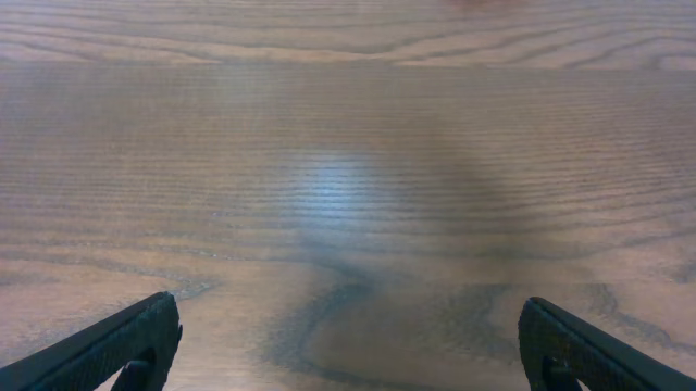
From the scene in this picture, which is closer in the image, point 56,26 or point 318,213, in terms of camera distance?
point 318,213

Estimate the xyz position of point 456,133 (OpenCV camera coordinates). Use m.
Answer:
(0.080, -0.044, 0.252)

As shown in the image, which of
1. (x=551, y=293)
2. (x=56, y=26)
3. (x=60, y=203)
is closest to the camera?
(x=551, y=293)

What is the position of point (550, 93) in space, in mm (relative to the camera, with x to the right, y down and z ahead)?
(162, -79, 275)

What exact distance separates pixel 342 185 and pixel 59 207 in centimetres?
17.4

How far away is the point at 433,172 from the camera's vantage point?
234mm

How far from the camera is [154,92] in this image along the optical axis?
0.264 meters

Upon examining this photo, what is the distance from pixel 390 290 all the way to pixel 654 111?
25.4cm

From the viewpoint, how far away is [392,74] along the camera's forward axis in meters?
0.282

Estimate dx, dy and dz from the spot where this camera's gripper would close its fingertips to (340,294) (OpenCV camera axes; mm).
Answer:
(-2, 20, 97)

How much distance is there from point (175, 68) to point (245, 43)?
6.0 centimetres

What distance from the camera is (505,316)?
0.187 meters

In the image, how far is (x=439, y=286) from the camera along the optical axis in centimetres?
19.5

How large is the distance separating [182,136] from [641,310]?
0.298 meters

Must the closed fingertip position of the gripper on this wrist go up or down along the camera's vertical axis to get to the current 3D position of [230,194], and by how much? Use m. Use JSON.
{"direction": "up", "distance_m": 0.034}

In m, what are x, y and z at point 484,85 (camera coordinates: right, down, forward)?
(0.110, -0.086, 0.278)

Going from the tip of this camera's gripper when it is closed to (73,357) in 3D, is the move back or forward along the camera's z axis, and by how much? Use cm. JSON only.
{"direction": "back", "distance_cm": 3.4}

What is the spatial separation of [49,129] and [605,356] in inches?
12.60

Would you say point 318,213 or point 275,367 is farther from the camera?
point 318,213

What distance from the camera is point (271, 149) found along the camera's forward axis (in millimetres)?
240

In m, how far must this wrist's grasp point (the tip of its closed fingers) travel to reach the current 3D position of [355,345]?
0.094

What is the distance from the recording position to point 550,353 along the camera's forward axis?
80 mm

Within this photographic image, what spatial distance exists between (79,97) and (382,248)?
0.815 ft

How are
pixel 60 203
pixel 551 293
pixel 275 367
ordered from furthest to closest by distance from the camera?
pixel 60 203
pixel 551 293
pixel 275 367

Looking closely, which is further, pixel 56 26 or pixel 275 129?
pixel 56 26

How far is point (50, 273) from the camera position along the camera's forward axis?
0.632 feet

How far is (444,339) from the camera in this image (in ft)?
0.593
